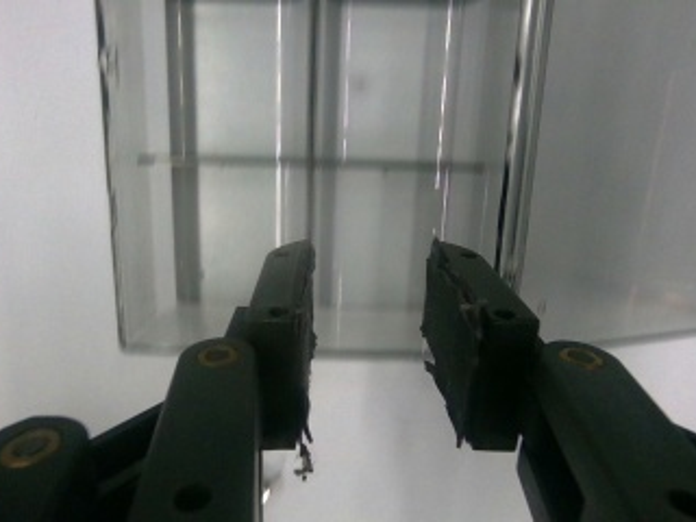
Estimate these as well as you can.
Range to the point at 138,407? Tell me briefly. In camera coordinates, the point at 138,407 has a depth of 206 mm.
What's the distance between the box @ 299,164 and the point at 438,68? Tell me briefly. The box @ 299,164 and the point at 438,68 sit about 63 mm from each other.
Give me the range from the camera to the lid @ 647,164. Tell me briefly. The lid @ 647,164 sits 191 mm from the camera.
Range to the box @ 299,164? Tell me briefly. The box @ 299,164 sits 184 mm from the camera.
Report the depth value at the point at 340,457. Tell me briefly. The point at 340,457 lies at roughly 215 mm from the camera.
